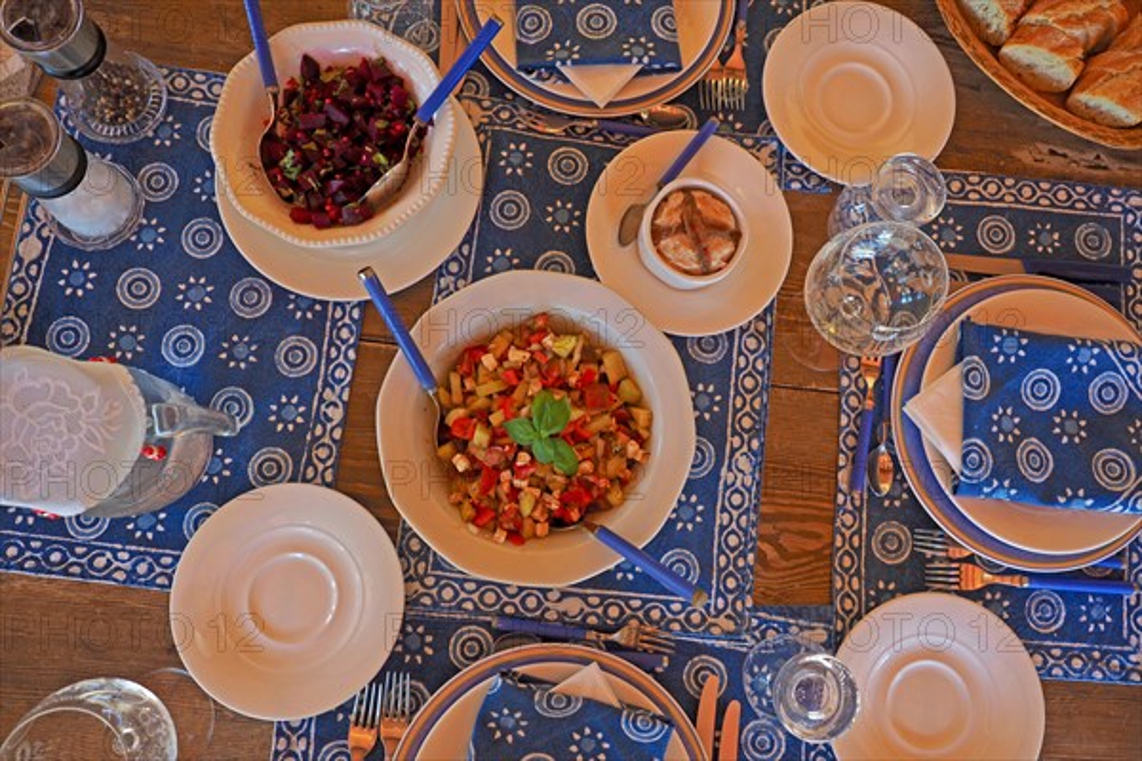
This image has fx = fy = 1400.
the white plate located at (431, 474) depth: 1.026 meters
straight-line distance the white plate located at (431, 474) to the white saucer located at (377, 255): 0.179 meters
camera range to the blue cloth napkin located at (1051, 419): 1.067 meters
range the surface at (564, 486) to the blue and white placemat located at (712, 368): 0.163 meters
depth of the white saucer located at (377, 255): 1.077 meters
